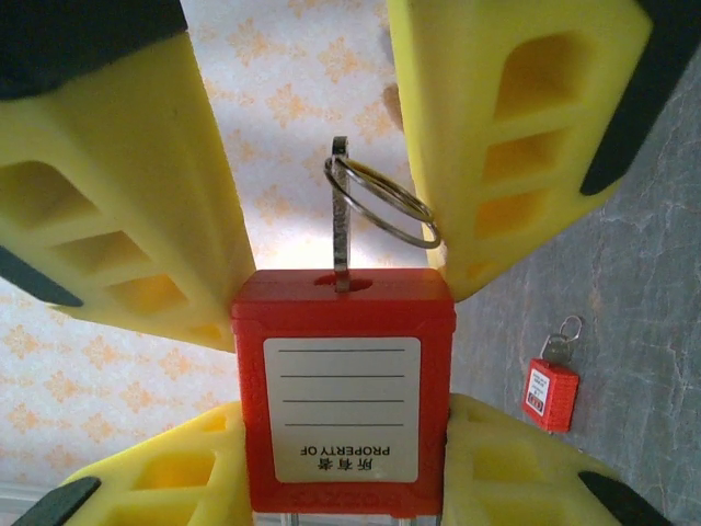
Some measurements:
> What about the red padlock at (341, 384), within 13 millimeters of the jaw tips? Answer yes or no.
no
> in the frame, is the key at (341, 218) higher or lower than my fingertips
higher
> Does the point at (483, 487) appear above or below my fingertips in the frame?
below
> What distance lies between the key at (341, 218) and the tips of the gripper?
approximately 4.7 centimeters
